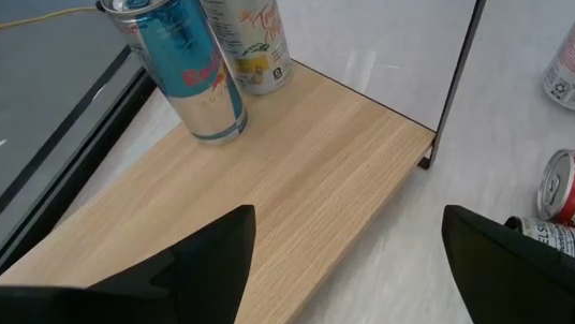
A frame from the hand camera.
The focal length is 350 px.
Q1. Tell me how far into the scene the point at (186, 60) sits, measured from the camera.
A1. 23.6 cm

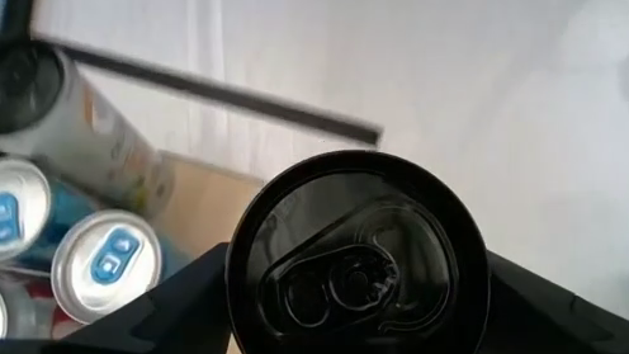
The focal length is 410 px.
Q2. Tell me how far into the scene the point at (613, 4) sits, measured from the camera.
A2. 44.6 cm

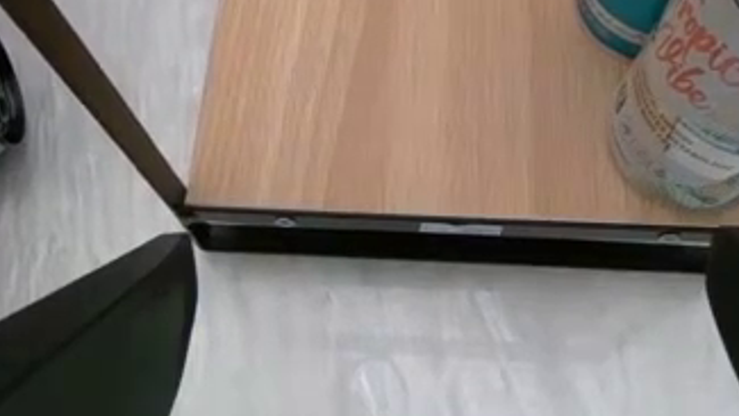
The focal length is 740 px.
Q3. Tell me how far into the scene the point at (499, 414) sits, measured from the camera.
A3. 26.4 cm

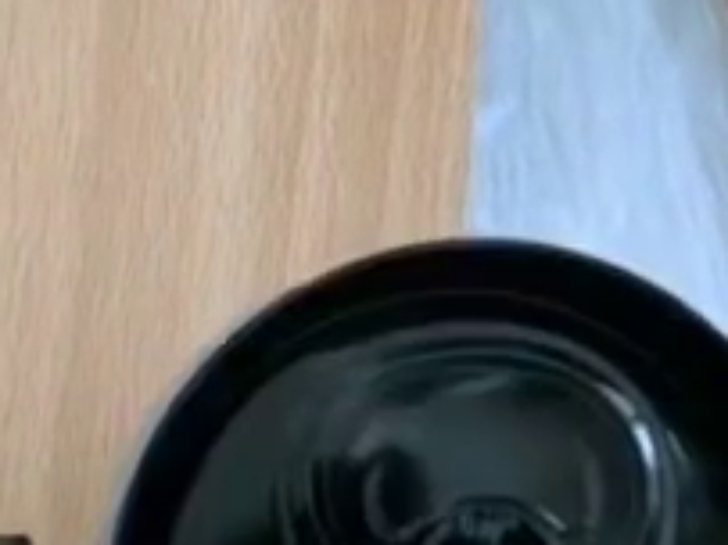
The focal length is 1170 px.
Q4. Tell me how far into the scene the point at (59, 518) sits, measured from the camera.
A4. 22.0 cm

